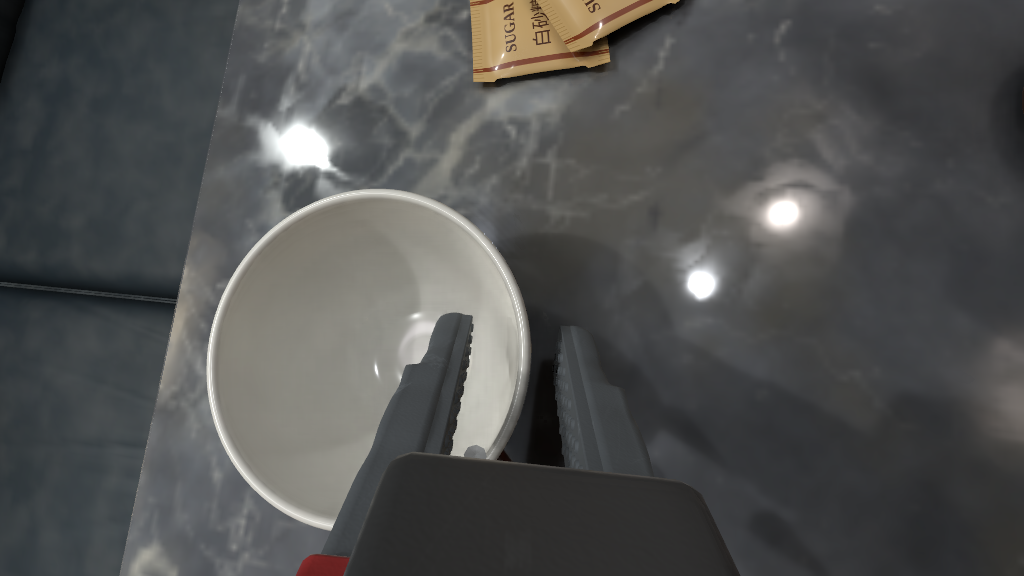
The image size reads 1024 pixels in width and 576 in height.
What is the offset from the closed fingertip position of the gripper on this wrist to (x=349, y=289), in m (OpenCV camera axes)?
(-0.067, -0.018, 0.037)

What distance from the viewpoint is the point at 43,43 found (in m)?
0.701

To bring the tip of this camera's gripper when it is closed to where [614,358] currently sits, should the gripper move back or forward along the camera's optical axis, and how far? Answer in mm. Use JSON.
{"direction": "forward", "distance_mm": 42}

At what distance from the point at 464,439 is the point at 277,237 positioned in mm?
97

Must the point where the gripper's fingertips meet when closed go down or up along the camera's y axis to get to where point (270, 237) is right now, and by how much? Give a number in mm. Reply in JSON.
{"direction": "up", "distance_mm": 35}

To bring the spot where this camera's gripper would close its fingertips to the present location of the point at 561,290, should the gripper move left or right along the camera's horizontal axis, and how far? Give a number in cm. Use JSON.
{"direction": "right", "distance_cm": 2.1}

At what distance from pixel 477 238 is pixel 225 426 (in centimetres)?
9.9

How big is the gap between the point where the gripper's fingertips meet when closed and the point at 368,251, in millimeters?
70

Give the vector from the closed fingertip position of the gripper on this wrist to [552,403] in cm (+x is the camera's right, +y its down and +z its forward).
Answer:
(1.7, 3.0, 4.3)

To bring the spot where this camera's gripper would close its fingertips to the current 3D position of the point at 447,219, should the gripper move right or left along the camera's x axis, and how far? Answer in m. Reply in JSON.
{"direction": "left", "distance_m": 0.021}

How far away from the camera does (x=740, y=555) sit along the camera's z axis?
0.190 meters

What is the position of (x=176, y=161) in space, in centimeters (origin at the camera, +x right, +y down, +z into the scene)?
(-42.5, -16.0, 63.2)

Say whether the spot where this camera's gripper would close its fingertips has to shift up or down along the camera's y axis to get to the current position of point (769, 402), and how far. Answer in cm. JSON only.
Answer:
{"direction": "down", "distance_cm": 2.7}

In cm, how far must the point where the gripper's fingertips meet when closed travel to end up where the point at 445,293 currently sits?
5.4

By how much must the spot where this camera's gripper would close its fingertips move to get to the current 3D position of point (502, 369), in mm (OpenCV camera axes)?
(-4, 13, 24)

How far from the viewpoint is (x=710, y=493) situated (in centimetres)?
19.5

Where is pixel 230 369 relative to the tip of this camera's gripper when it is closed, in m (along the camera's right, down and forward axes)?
(-0.094, 0.009, -0.002)

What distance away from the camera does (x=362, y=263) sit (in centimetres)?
19.9

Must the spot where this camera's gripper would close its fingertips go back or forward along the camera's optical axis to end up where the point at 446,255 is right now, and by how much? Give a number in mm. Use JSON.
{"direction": "forward", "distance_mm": 25}

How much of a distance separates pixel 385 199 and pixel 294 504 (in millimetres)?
97
